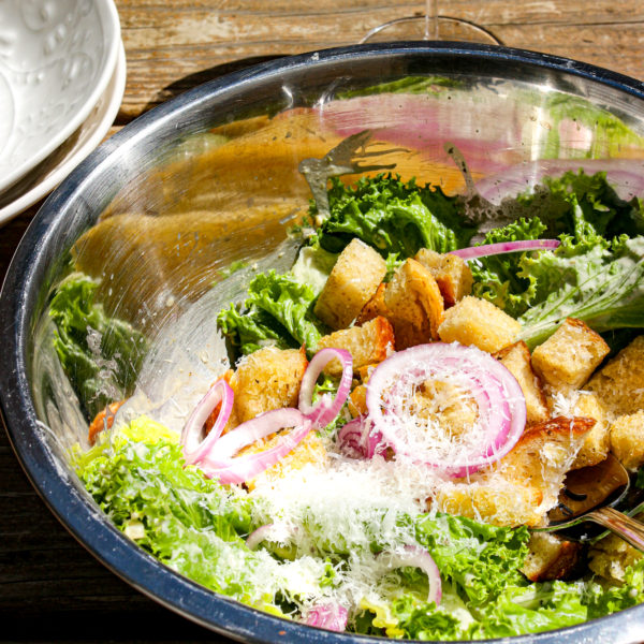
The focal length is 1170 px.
| depth to the toasted crouton seen at <521, 477> | 17.2 inches. |
| depth to the red onion slice seen at <448, 366> | 18.3 inches. |
| depth to point <630, 454> | 17.7 inches. |
| depth to point <157, 180> | 19.9 inches. |
